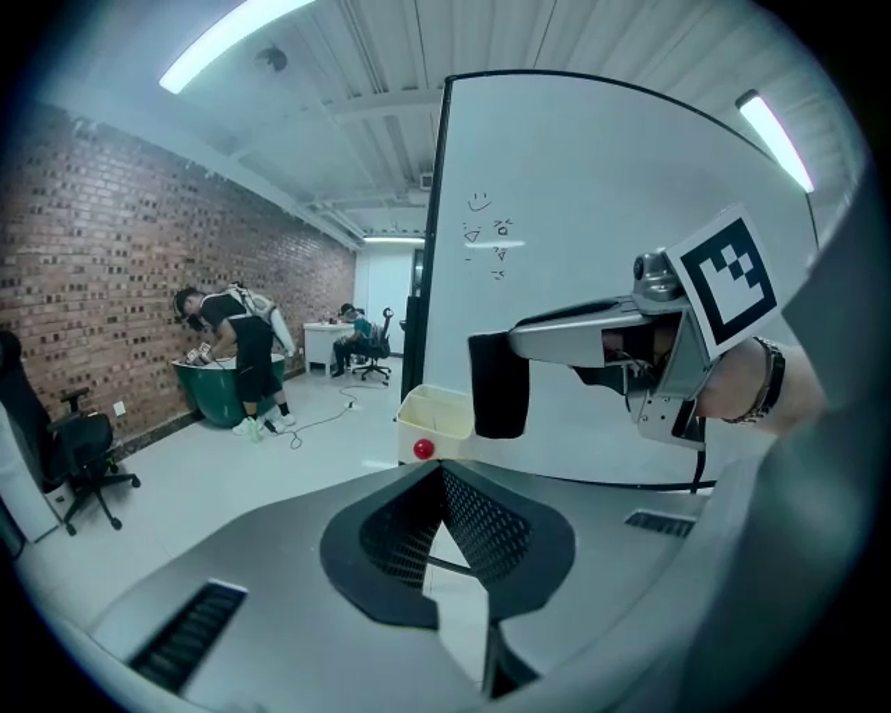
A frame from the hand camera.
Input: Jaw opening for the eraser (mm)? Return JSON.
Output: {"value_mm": 52}
